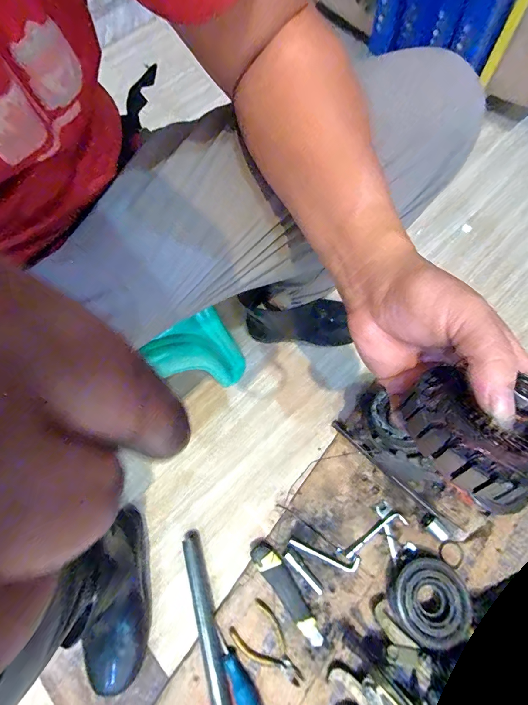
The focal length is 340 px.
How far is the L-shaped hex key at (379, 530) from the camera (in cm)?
57.1
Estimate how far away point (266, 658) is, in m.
0.514
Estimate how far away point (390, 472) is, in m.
0.592
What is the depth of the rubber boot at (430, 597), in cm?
51.9
